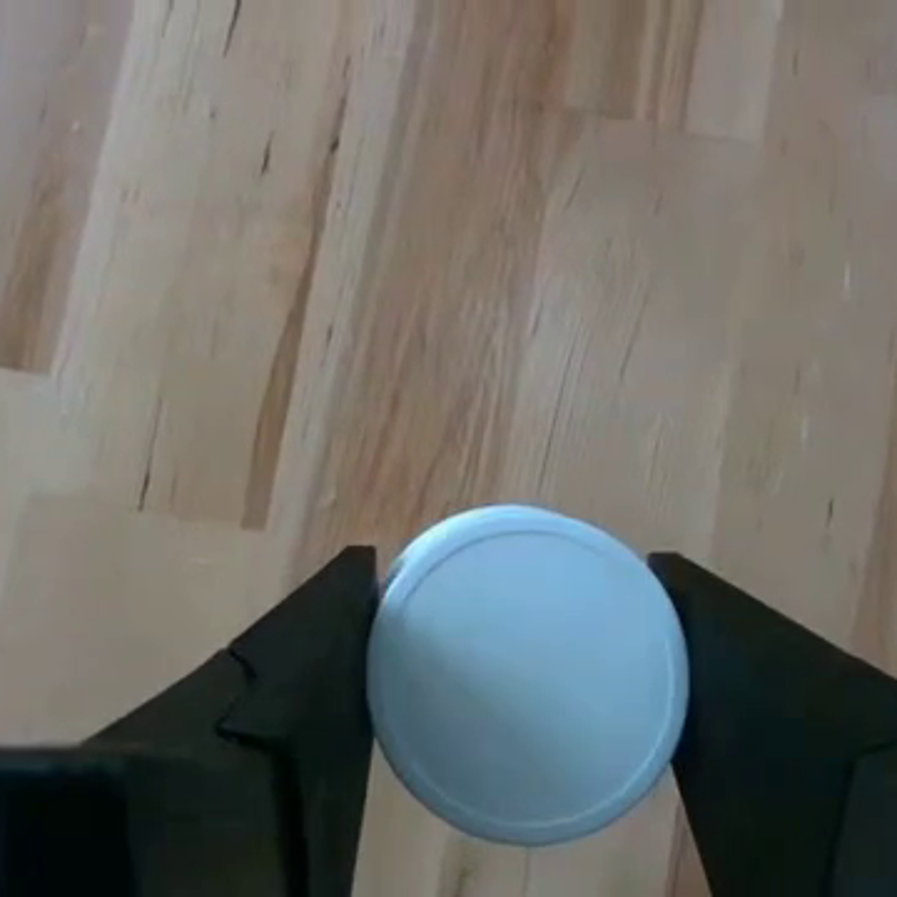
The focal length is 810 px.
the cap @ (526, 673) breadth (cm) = 4
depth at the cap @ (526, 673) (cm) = 9
